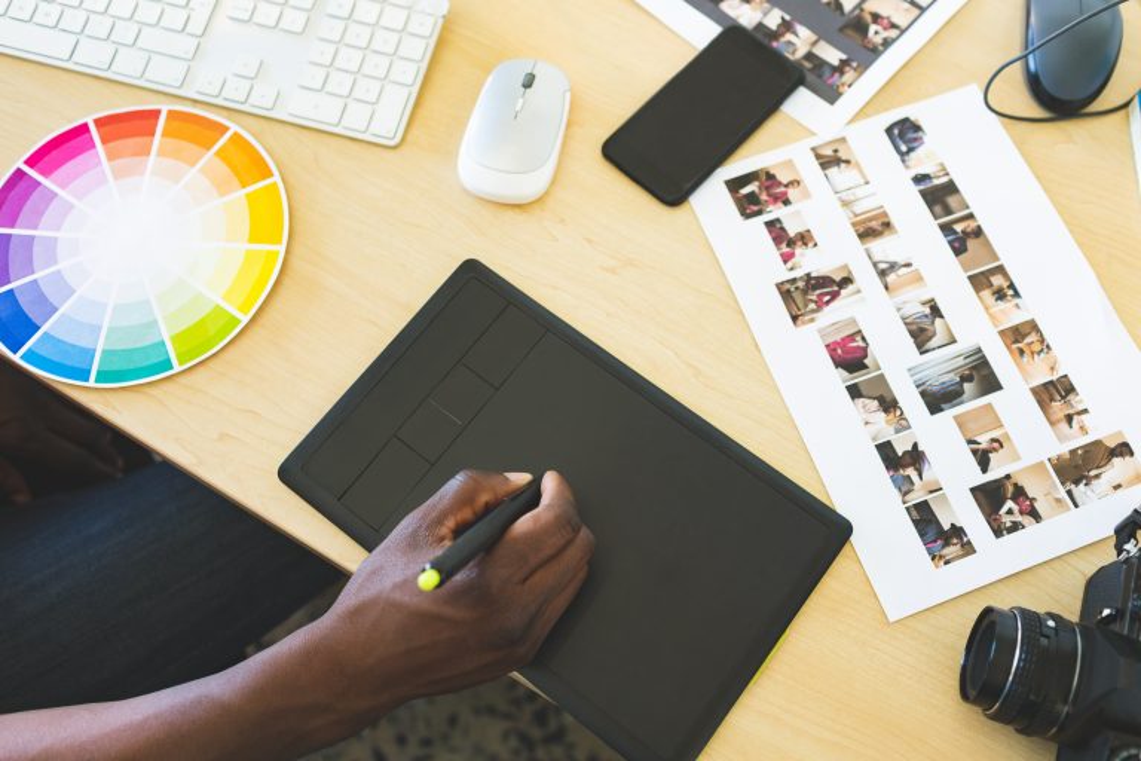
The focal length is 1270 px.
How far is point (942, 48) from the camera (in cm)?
87.7
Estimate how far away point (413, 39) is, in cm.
85.2
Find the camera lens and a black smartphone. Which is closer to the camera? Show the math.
Camera lens: at (1022, 669), depth ≈ 70.3 cm
Black smartphone: at (701, 115), depth ≈ 85.2 cm
Comparison: 70.3 < 85.2
Closer to the camera: camera lens
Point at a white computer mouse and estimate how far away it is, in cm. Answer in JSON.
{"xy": [516, 133], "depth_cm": 82.1}
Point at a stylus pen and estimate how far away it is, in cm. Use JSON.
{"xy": [479, 538], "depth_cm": 69.2}
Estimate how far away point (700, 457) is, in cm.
77.9
